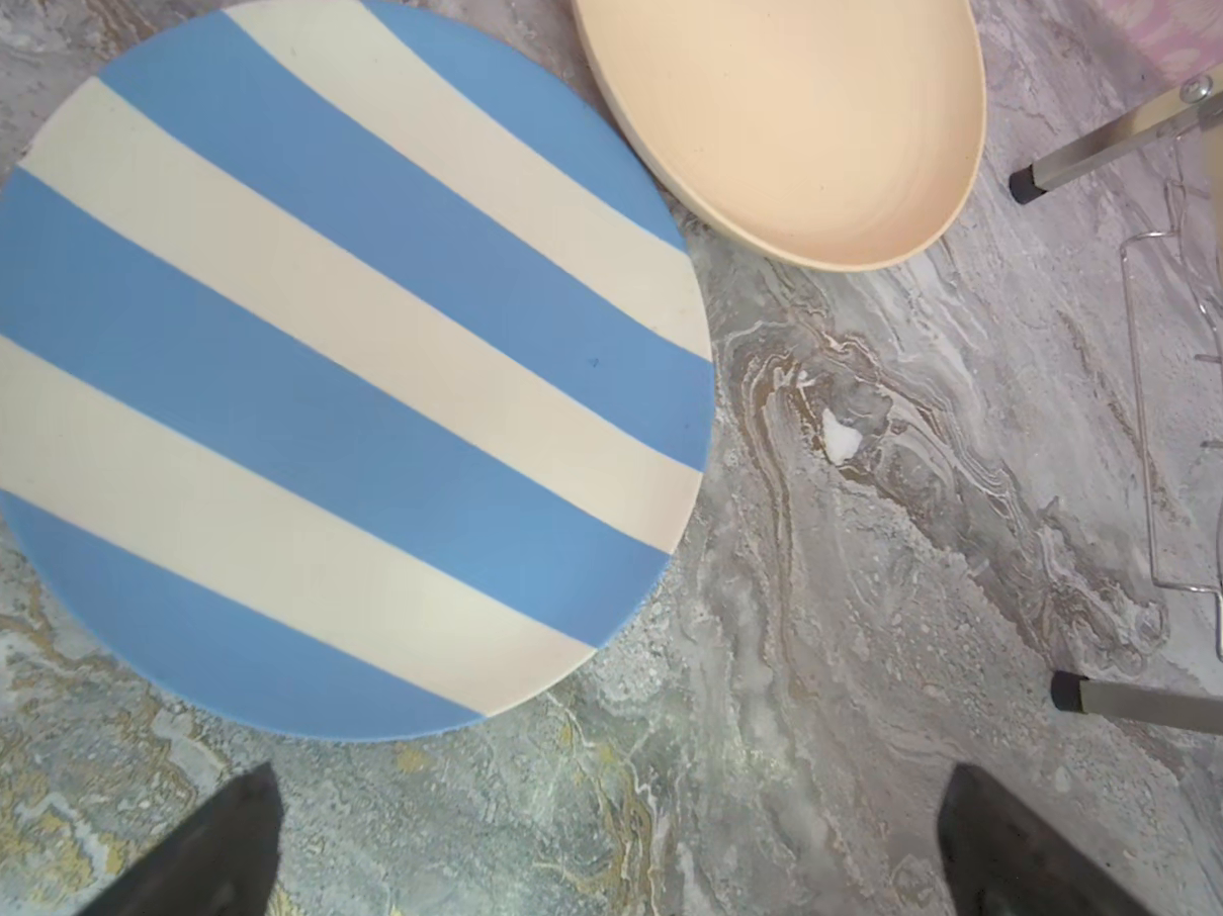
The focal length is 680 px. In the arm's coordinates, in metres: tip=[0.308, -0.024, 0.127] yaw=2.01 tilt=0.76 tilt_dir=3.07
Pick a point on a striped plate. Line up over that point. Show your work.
Striped plate: at (337, 348)
Going straight down, the gripper lands at: (439, 676)
Error right in the picture ~ -0.032 m
Error up in the picture ~ 0.087 m
Picture right, in the arm's axes = (cos(yaw), sin(yaw)) = (cos(2.01), sin(2.01)) = (-0.425, 0.905)
Picture up, in the arm's axes = (-sin(yaw), cos(yaw)) = (-0.905, -0.425)
Move = error right * picture right + error up * picture up = -0.032 * (-0.425, 0.905) + 0.087 * (-0.905, -0.425) = (-0.065, -0.066) m
New position = tip + move = (0.308, -0.024) + (-0.065, -0.066) = (0.243, -0.090) m
Distance to move = sqrt((-0.065)**2 + (-0.066)**2) = 0.093 m
Lined up to begin with (within 0.02 m)? 0.093 >= 0.02, so no
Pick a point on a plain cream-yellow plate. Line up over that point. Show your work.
Plain cream-yellow plate: at (775, 19)
Going straight down, the gripper lands at: (439, 676)
Error right in the picture ~ 0.132 m
Error up in the picture ~ 0.239 m
Picture right, in the arm's axes = (cos(yaw), sin(yaw)) = (cos(2.01), sin(2.01)) = (-0.425, 0.905)
Picture up, in the arm's axes = (-sin(yaw), cos(yaw)) = (-0.905, -0.425)
Move = error right * picture right + error up * picture up = 0.132 * (-0.425, 0.905) + 0.239 * (-0.905, -0.425) = (-0.272, 0.018) m
New position = tip + move = (0.308, -0.024) + (-0.272, 0.018) = (0.036, -0.006) m
Distance to move = sqrt((-0.272)**2 + 0.018**2) = 0.273 m
Lined up to begin with (within 0.02 m)? 0.273 >= 0.02, so no
